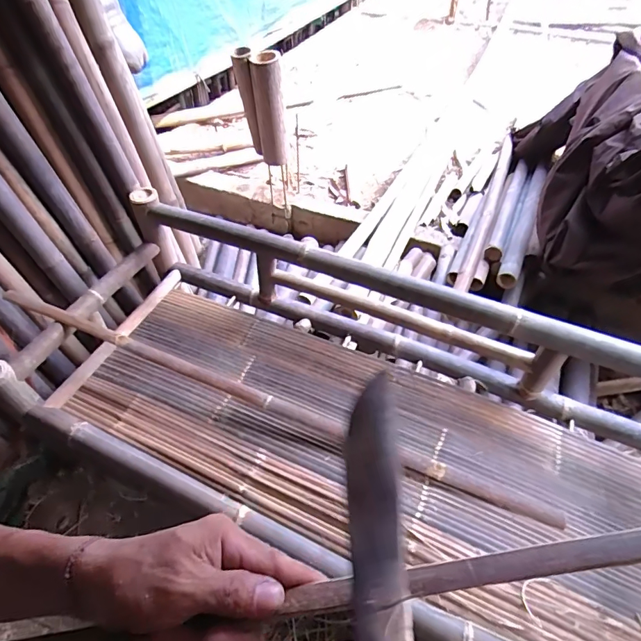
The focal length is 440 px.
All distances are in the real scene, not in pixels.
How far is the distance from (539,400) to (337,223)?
1100 mm

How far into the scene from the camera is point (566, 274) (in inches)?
54.69

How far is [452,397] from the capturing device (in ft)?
3.923

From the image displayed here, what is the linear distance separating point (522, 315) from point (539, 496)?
1.393 feet

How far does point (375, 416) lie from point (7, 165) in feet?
4.567

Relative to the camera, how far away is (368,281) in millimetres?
1186

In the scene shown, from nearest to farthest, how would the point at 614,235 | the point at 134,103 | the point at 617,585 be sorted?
1. the point at 617,585
2. the point at 614,235
3. the point at 134,103

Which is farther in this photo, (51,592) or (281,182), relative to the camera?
(281,182)

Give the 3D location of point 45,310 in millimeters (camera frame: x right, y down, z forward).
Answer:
(-752, -27, 1171)

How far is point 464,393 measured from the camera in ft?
3.960

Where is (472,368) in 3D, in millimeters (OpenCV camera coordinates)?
(430, 135, 1250)

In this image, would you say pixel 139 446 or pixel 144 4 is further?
pixel 144 4

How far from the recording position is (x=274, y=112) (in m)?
1.590

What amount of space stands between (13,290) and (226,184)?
1157 millimetres

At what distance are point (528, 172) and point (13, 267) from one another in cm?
209.5

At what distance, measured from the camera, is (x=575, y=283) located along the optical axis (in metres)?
1.402

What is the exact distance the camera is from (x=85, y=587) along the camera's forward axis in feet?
0.841

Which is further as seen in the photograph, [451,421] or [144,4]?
[144,4]

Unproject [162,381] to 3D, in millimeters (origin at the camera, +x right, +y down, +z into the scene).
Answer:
(-445, 172, 1220)

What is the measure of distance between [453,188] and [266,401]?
1497 millimetres

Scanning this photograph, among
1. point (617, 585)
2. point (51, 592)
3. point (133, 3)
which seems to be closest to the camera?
point (51, 592)

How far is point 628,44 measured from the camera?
1432 mm

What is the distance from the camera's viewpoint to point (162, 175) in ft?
5.025
